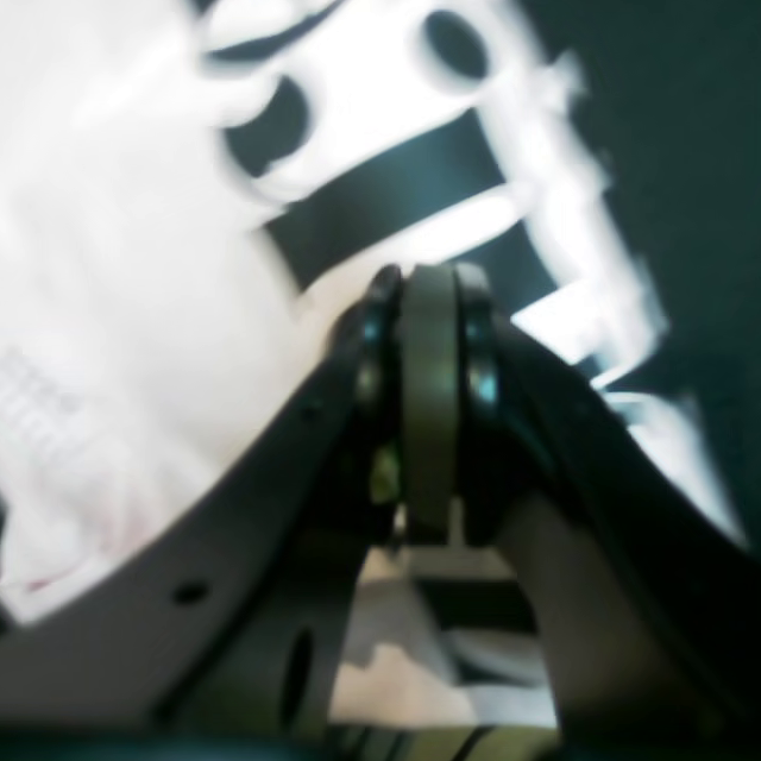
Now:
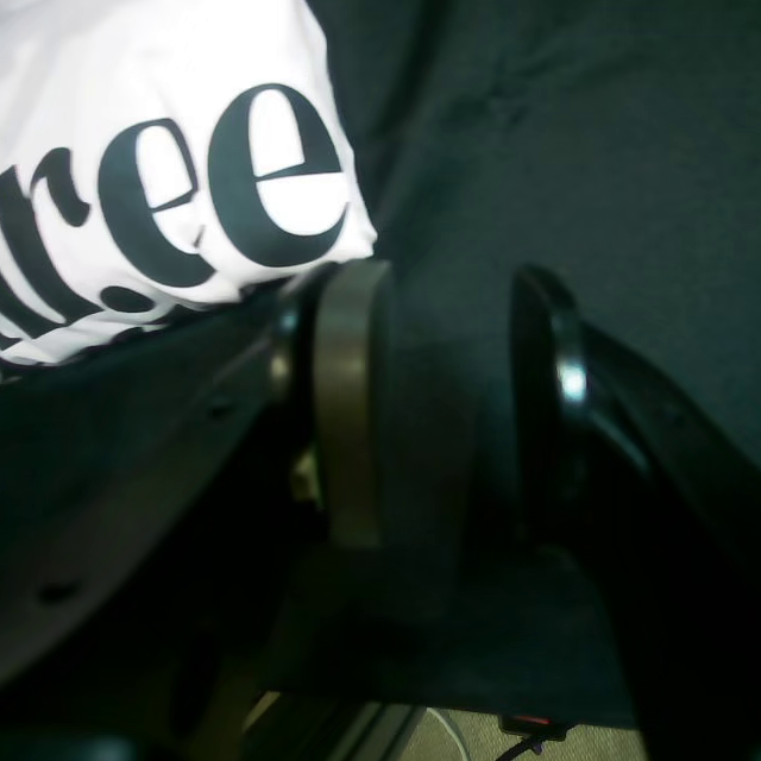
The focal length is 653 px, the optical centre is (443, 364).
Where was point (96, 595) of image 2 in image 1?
on the gripper
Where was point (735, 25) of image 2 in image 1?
out of view
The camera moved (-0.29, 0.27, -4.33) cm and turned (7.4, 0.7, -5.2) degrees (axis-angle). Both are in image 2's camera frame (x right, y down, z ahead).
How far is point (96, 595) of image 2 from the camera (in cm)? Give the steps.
Match in image 1: it moves with the camera, so can't triangulate
Estimated depth ≈ 5.5 cm
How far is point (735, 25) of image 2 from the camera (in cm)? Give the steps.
Match in image 1: out of view, so can't triangulate
Estimated depth ≈ 18.3 cm
